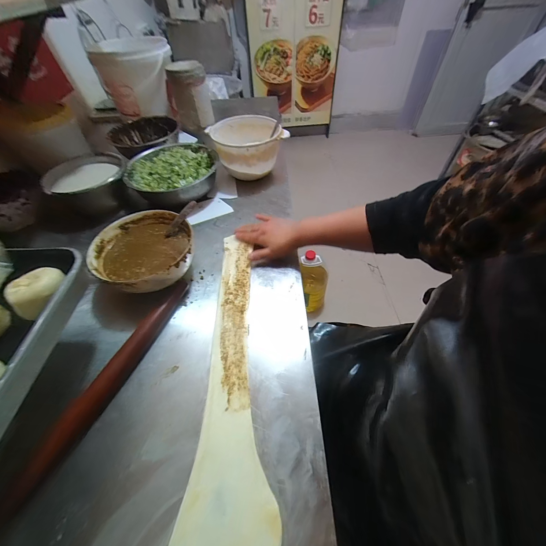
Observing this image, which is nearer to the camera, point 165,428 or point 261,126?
point 165,428

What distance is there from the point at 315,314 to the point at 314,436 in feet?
3.552

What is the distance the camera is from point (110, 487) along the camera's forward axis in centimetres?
29.2

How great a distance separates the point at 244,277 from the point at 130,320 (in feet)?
0.702

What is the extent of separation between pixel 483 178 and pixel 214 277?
1.381ft

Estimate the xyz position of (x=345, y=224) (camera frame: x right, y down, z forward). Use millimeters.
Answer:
(128, -86, 423)

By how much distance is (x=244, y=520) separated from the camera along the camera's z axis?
0.872 feet

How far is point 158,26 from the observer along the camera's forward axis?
1.690 m

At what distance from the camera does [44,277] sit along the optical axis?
0.300 metres

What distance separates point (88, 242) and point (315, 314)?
1.107 metres

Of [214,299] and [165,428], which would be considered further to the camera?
[214,299]

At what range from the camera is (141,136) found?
0.866m

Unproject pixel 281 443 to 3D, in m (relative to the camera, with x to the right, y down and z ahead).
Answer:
(0.011, 0.224, 0.312)

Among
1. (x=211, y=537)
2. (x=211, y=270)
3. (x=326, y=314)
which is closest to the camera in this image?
(x=211, y=537)

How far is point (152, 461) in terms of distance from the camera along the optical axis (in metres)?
0.306

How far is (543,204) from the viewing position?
160 millimetres

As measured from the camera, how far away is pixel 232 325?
0.413 metres

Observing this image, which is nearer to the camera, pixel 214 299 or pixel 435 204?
pixel 435 204

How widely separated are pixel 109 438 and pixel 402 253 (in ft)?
1.669

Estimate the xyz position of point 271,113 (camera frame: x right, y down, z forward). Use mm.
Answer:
(-8, -783, 1172)

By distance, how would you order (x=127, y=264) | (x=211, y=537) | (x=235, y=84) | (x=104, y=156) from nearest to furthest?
(x=211, y=537), (x=127, y=264), (x=104, y=156), (x=235, y=84)

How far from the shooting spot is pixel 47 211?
0.601m

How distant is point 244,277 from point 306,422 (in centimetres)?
26.6
